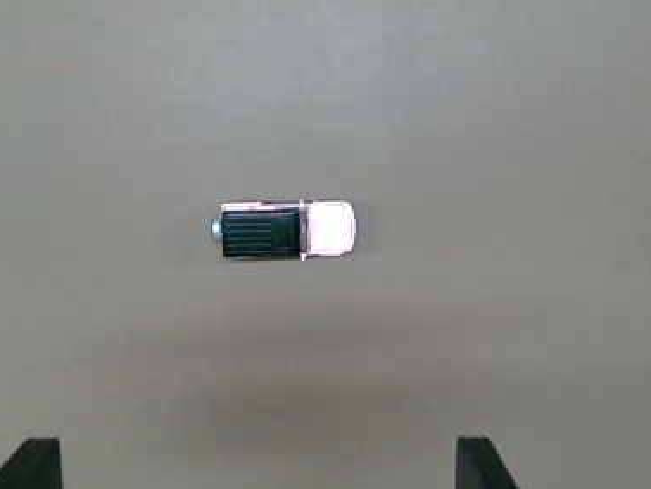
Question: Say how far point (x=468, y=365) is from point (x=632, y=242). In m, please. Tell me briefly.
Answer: Straight line: 0.195 metres.

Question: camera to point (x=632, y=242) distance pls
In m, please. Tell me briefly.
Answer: Maybe 0.646 metres.

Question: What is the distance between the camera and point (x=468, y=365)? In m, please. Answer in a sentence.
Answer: It's roughly 0.663 metres from the lens.

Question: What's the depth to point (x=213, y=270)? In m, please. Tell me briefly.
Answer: Around 0.649 metres.

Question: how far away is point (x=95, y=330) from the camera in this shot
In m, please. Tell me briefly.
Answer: 0.656 metres.

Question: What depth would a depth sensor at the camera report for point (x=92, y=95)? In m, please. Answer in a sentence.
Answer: It's about 0.623 metres away.

